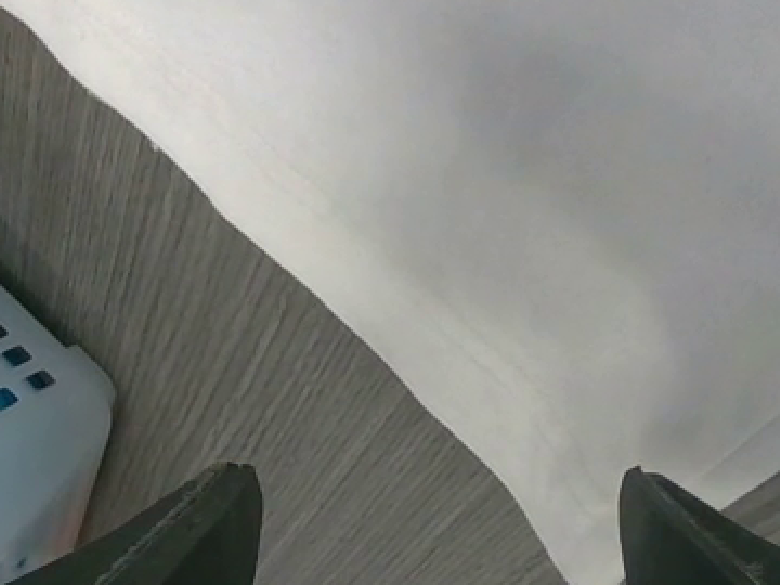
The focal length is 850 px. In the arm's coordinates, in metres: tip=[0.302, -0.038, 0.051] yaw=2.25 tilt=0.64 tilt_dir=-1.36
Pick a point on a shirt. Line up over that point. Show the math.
Shirt: at (631, 133)
Where the gripper would land: (537, 379)
Gap right in the picture ~ 0.013 m
Gap up in the picture ~ 0.054 m
Picture right, in the arm's axes = (cos(yaw), sin(yaw)) = (cos(2.25), sin(2.25)) = (-0.628, 0.778)
Picture up, in the arm's axes = (-sin(yaw), cos(yaw)) = (-0.778, -0.628)
Move = gap right * picture right + gap up * picture up = 0.013 * (-0.628, 0.778) + 0.054 * (-0.778, -0.628) = (-0.050, -0.024) m
Goal = tip + move = (0.302, -0.038) + (-0.050, -0.024) = (0.252, -0.062) m
Distance to move = sqrt((-0.050)**2 + (-0.024)**2) = 0.055 m
Lined up before moving (within 0.02 m)? 0.055 >= 0.02, so no
